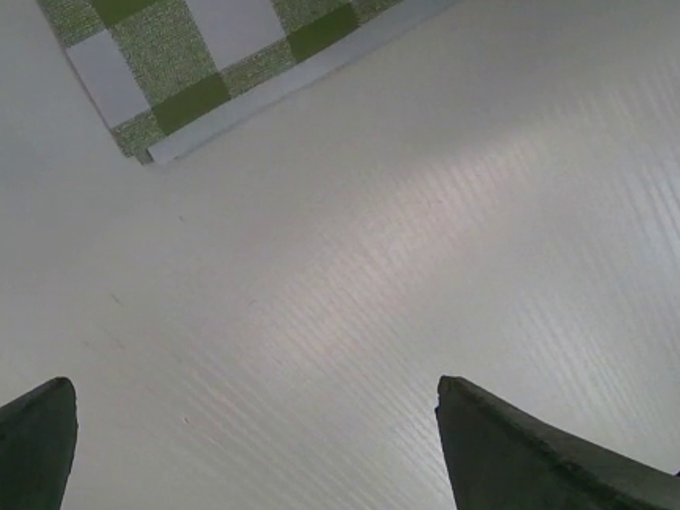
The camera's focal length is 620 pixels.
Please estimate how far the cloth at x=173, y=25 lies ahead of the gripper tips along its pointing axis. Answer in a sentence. The along-axis distance from the fingertips to the cloth at x=173, y=25 works out to 104 mm.
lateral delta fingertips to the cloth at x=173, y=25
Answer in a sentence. The left/right gap between the gripper fingers and the cloth at x=173, y=25 measures 24 mm left.
